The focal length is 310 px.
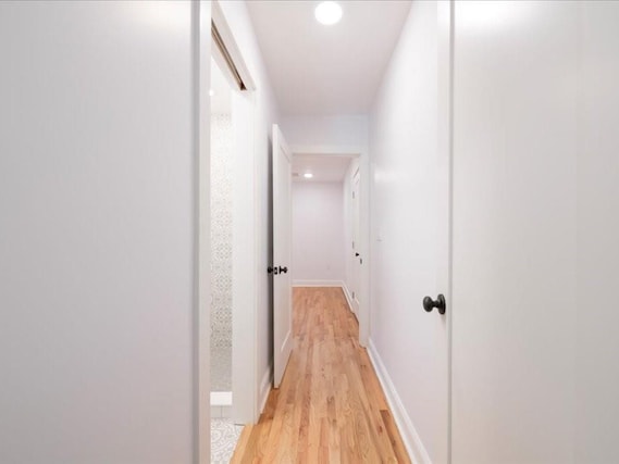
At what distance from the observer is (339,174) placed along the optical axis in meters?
6.21

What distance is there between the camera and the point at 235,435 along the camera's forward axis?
1869mm

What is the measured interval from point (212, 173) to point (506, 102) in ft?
7.66

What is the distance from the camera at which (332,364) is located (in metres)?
2.83

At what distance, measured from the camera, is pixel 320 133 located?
10.9 ft

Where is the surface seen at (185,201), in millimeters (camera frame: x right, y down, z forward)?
(-357, -89, 912)

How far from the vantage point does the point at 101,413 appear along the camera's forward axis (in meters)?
0.59

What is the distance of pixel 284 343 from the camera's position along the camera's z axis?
2.73 metres

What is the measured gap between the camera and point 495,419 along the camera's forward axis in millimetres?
671

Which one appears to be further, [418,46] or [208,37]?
[418,46]

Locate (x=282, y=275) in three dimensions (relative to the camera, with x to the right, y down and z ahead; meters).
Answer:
(-0.22, 0.36, 2.59)

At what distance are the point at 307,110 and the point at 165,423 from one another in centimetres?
301

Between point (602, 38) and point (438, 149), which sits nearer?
point (602, 38)

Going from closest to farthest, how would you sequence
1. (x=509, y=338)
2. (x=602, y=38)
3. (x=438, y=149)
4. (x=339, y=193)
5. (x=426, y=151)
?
1. (x=602, y=38)
2. (x=509, y=338)
3. (x=438, y=149)
4. (x=426, y=151)
5. (x=339, y=193)

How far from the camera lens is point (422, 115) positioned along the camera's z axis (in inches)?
60.1

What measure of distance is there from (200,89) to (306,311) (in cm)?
423

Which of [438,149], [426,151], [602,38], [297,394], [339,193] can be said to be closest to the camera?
[602,38]

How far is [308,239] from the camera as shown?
7048mm

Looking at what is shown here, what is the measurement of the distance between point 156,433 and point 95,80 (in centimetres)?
77

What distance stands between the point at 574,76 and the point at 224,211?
242cm

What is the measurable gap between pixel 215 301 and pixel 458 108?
2.26 m

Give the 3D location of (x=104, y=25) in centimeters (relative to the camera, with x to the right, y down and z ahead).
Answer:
(-37, -38, 59)
